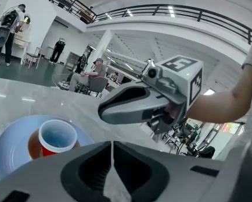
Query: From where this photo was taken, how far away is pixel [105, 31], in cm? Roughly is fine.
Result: 267 cm
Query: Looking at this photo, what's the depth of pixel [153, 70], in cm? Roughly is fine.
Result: 16 cm
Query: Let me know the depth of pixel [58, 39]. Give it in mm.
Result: 2979 mm
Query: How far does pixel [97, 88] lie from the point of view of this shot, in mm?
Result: 1947 mm
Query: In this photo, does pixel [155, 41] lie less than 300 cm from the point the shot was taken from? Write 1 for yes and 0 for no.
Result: 1
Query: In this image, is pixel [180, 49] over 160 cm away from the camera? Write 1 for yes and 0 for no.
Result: 1
